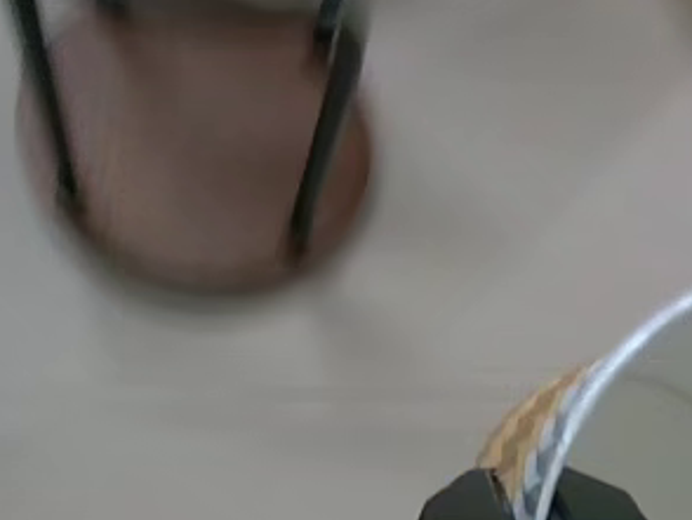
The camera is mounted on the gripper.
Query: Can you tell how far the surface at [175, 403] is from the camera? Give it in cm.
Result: ~26.0 cm
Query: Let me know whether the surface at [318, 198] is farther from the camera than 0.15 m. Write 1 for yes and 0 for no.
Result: 1
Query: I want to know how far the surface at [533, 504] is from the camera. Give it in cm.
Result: ~7.5 cm
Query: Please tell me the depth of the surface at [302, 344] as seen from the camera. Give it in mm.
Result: ~271 mm
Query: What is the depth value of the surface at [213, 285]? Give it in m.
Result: ~0.271 m
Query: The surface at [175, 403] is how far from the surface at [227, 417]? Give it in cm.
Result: ~1.5 cm
